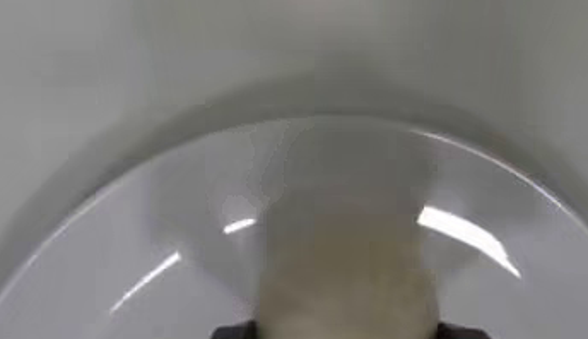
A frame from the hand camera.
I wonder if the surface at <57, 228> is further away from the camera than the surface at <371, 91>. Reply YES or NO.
NO
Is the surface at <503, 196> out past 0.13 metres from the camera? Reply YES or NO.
YES
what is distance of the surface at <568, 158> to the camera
0.263 metres
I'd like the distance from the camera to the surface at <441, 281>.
0.247 metres
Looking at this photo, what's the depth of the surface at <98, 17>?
0.246 metres
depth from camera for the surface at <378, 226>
0.240 metres
